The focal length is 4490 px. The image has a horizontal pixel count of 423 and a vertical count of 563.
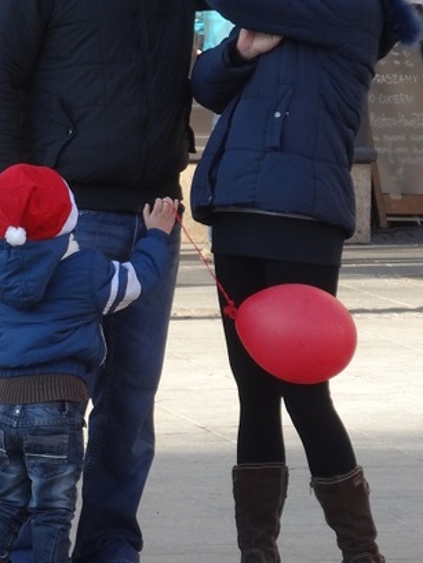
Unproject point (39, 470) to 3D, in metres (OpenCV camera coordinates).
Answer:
(-0.38, 0.42, 10.01)

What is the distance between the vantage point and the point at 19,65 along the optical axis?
33.2 ft

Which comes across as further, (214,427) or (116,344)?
(214,427)

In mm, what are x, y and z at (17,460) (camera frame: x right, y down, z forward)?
(-438, 404, 10099)

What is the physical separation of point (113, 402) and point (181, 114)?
70cm

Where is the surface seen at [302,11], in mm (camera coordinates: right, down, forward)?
(203, -602, 10013)

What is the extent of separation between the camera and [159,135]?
34.1ft

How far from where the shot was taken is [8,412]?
32.8 feet

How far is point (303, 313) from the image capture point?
9.87 meters

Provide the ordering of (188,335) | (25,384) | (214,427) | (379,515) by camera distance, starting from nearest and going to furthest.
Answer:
(25,384) → (379,515) → (214,427) → (188,335)

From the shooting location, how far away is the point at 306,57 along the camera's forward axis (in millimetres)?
10208

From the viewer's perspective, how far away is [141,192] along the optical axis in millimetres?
10432

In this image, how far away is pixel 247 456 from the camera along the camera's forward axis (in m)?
10.7

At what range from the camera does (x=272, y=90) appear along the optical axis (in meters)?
10.2

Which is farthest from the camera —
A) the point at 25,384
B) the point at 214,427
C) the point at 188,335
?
the point at 188,335

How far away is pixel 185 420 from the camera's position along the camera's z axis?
15.1m

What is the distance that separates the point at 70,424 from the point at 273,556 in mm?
820

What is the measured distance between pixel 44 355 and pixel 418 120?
16.7m

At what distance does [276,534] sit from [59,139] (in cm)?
114

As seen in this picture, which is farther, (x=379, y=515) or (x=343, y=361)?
(x=379, y=515)

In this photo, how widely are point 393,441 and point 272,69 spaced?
14.3 feet

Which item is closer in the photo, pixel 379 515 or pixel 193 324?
pixel 379 515

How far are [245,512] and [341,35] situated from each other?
1.23 m
